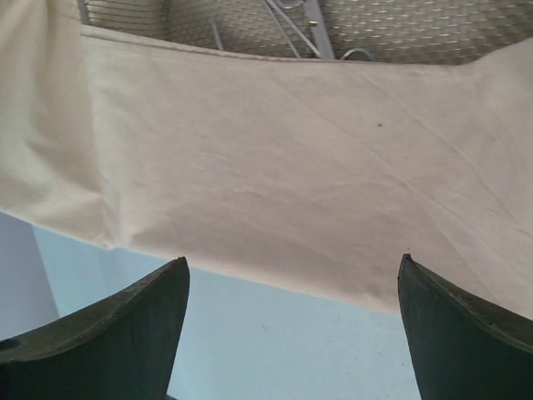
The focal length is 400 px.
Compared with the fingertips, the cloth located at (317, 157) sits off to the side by 17 mm to the right.
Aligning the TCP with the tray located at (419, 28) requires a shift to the right.
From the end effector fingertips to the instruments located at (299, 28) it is 222 mm.
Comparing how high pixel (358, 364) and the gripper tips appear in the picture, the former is lower.
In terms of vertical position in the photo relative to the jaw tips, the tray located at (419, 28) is further up.
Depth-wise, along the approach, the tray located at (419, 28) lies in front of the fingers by 175 mm.
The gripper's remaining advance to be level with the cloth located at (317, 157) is 138 mm.
